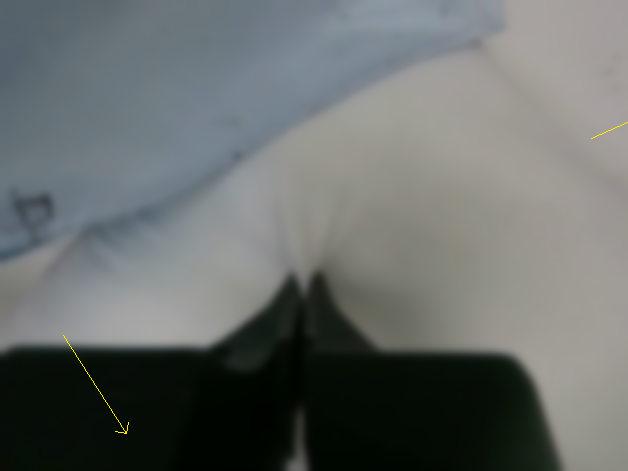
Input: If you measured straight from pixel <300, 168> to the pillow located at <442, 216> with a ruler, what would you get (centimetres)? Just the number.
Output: 8.0
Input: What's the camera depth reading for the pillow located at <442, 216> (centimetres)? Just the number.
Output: 20.6
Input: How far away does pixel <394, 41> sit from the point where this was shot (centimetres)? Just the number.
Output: 20.8
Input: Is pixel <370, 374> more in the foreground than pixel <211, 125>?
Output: yes
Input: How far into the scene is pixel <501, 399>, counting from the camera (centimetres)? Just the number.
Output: 3.1
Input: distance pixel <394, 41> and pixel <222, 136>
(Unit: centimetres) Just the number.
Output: 10.6
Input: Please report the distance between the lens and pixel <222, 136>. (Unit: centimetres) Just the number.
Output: 19.6
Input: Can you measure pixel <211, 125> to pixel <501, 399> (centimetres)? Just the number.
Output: 19.3
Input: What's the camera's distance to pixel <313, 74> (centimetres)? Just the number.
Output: 20.2
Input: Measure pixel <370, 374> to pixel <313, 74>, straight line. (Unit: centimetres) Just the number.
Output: 19.5
